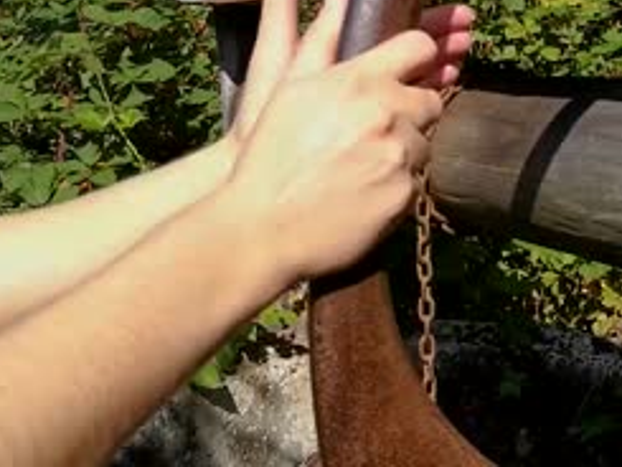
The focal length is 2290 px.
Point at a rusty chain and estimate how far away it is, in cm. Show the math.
Location: (425, 265)
Edge pixels: (427, 394), (443, 90)
Size in pixels = sqrt((443 - 427)^2 + (394 - 90)^2) = 304 px
Physical size ≈ 18.1 cm
Distance from the camera = focal length * physical size / size in pixels = 2290 * 18.1 / 304 = 136.3 cm
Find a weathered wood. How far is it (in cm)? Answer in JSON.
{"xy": [585, 168], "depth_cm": 168.6}
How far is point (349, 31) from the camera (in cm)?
130.9
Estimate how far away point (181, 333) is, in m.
1.251
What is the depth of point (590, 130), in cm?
169.5
